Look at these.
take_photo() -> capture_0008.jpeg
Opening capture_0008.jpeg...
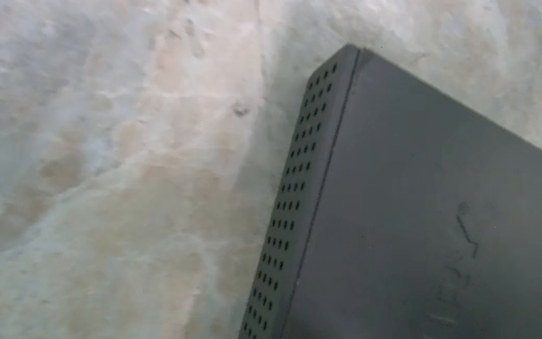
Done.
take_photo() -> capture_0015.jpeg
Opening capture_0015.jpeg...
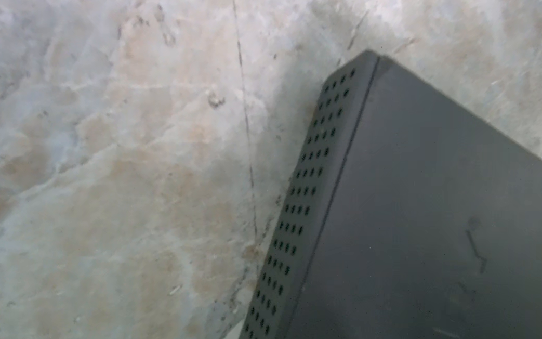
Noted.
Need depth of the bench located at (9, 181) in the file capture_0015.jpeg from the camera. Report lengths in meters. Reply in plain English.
The depth of the bench located at (9, 181) in the file capture_0015.jpeg is 0.089 m.
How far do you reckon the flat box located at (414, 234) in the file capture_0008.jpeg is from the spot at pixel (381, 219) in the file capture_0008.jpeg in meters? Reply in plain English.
The flat box located at (414, 234) in the file capture_0008.jpeg and the spot at pixel (381, 219) in the file capture_0008.jpeg sit about 0.012 m from each other.
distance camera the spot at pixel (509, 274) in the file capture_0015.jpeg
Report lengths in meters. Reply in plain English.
Along the camera's viewing axis, the spot at pixel (509, 274) in the file capture_0015.jpeg is 0.100 m out.
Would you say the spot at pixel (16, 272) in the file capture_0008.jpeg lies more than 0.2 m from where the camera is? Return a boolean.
False
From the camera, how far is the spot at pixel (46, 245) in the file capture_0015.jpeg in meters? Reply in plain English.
The distance from the camera to the spot at pixel (46, 245) in the file capture_0015.jpeg is 0.090 m.
